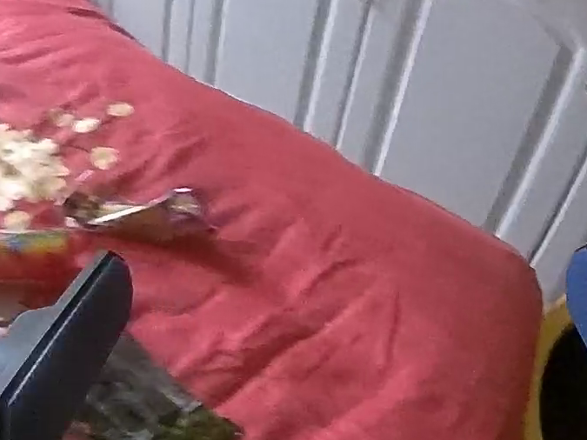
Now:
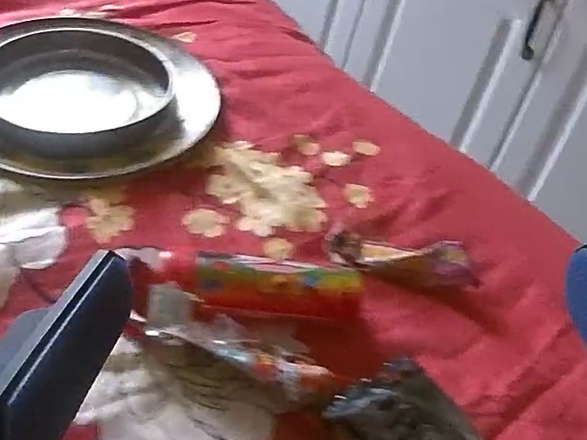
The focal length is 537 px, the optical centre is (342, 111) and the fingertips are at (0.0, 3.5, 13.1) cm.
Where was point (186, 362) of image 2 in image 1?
out of view
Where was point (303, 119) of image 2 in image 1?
[61, 93]
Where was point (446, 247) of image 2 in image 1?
[176, 196]
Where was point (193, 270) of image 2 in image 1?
out of view
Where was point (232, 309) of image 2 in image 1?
out of view
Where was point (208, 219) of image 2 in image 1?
out of view
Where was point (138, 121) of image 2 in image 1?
out of view
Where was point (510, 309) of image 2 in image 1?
[266, 254]
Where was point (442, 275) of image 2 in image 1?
[173, 225]
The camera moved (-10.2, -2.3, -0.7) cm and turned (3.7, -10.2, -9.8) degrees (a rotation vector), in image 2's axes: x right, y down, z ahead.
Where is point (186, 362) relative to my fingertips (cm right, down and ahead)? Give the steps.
Same point in image 1: out of view, so can't triangulate
Depth by eye: about 19.7 cm
Right of the camera: about -6.4 cm
Down from the camera: about 10.3 cm
Offset = (right, down, depth) - fingertips = (-6.4, 10.3, 19.7) - (0.0, 3.5, 13.1) = (-6.4, 6.8, 6.6) cm
Is that point where the fingertips would close? no
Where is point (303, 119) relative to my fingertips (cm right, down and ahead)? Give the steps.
Same point in image 1: (61, 93)
Lens distortion: too large to triangulate
Depth by eye: about 36.9 cm
Right of the camera = (x - centre x) * depth / focal length = (303 - 342) * 36.9 / 537 = -2.7 cm
Down from the camera = (y - centre y) * depth / focal length = (119 - 111) * 36.9 / 537 = 0.5 cm
Offset = (right, down, depth) - fingertips = (-2.7, 0.5, 36.9) - (0.0, 3.5, 13.1) = (-2.7, -3.0, 23.8) cm
Is that point where the fingertips would close? no
